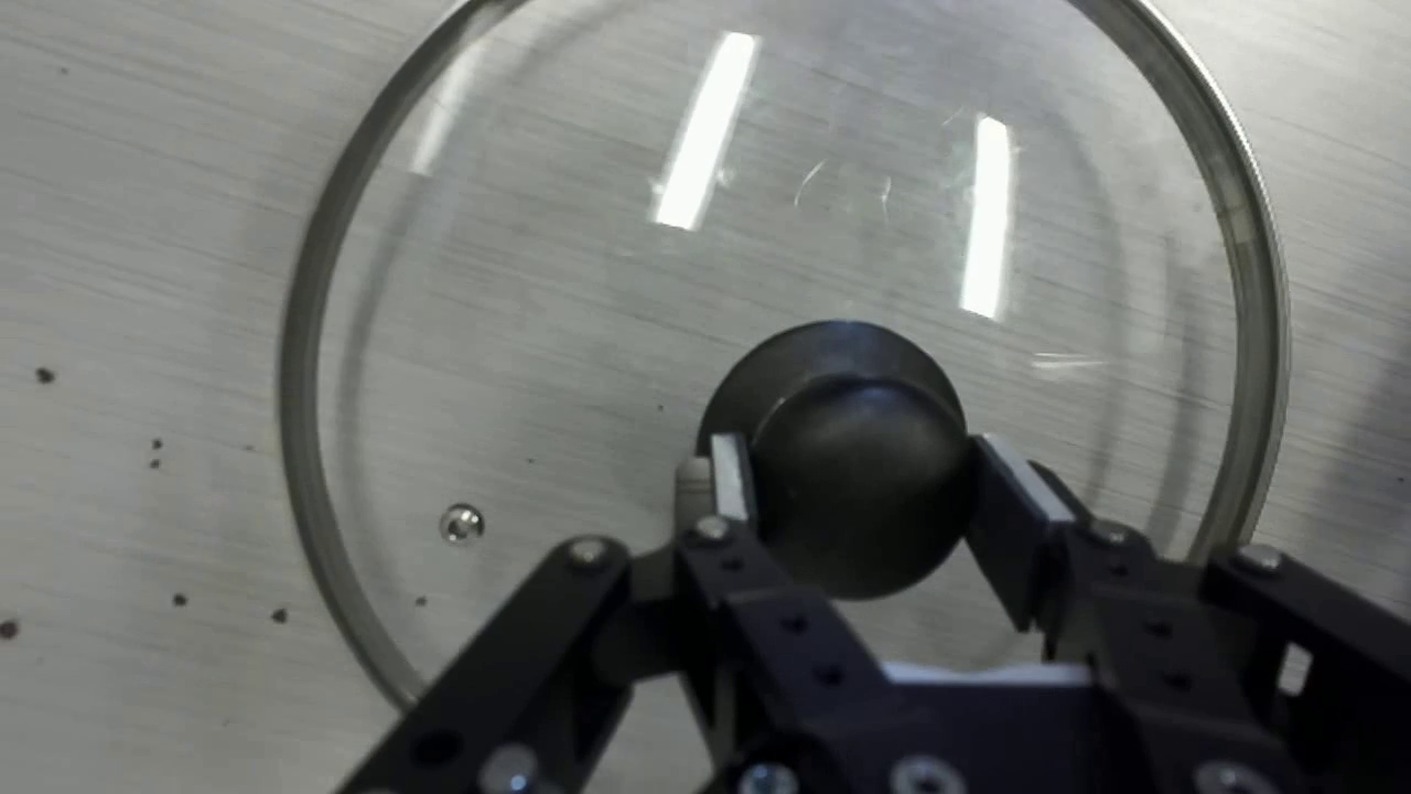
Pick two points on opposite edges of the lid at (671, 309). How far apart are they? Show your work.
Actual size ≈ 25.2 cm
Edges: (281, 382), (1263, 199)
Size in pixels = √((1263 − 281)² + (382 − 199)²) = 999 px
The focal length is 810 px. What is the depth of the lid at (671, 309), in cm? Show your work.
Depth = focal length × actual size ÷ size in pixels = 810 × 25.2 ÷ 999 = 20.4 cm
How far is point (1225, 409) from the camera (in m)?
0.245
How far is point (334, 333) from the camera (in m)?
0.226
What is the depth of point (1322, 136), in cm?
22.8
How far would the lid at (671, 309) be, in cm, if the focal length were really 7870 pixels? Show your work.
Depth = focal length × actual size ÷ size in pixels = 7870 × 25.2 ÷ 999 = 198.5 cm
